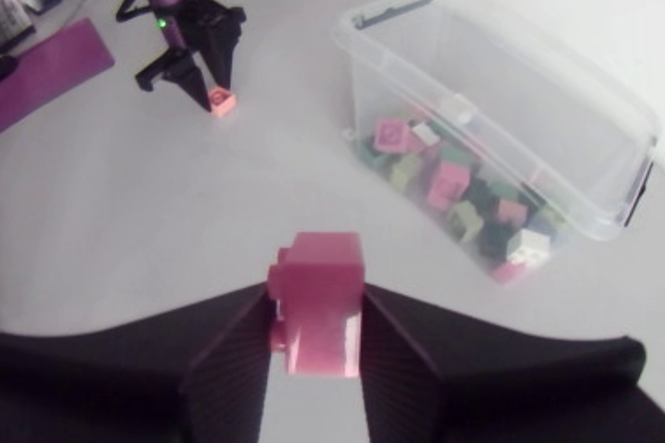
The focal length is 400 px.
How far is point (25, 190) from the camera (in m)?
0.429
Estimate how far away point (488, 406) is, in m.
0.039
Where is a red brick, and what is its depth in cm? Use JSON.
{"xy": [321, 312], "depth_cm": 9.4}
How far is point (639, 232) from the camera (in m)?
0.401
